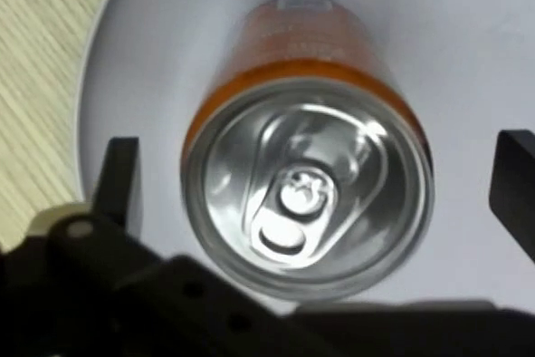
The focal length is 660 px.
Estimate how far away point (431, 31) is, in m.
0.231
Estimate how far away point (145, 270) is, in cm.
9.8
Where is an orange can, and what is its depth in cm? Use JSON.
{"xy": [306, 171], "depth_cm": 14.2}
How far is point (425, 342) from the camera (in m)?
0.087
